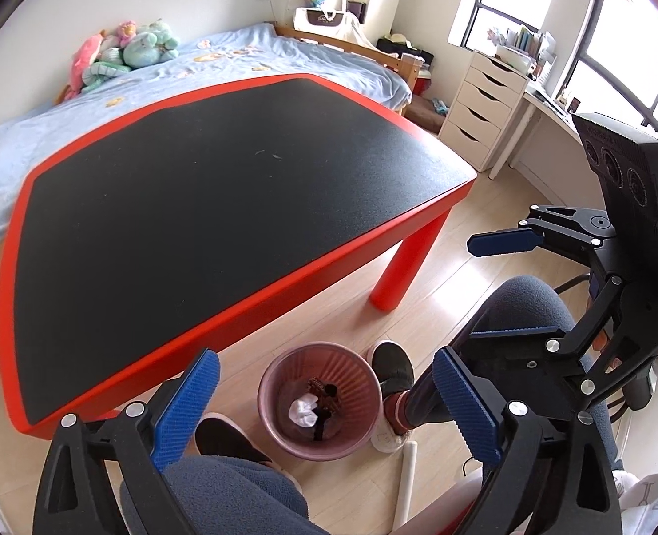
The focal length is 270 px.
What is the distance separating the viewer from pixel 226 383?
0.581 meters

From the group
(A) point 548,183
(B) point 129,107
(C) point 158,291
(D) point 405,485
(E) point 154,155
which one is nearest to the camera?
(C) point 158,291

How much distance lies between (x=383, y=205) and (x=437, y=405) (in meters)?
0.291

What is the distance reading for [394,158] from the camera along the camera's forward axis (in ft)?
1.210

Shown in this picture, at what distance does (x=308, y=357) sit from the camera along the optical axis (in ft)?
1.651

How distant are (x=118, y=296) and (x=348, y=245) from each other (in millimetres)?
220

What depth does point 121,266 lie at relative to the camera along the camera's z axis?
205 millimetres

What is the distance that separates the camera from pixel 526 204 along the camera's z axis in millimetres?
1339

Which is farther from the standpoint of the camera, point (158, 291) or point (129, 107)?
point (129, 107)

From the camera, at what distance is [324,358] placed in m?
0.512

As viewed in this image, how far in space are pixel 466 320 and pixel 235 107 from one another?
33.48 inches

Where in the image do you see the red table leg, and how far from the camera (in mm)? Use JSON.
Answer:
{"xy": [406, 266], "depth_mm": 611}

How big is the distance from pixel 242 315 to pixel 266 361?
47.3 centimetres

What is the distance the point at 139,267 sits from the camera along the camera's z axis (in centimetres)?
20.8

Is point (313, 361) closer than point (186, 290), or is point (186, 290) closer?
point (186, 290)

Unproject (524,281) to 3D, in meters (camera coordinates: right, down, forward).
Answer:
(0.221, 0.014, 0.252)

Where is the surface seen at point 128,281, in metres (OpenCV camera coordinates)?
(-0.181, 0.010, 0.199)

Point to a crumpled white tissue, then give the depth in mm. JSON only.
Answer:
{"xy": [303, 413], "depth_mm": 529}

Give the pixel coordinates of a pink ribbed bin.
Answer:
[278, 377]

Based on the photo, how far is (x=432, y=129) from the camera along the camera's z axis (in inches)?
62.62
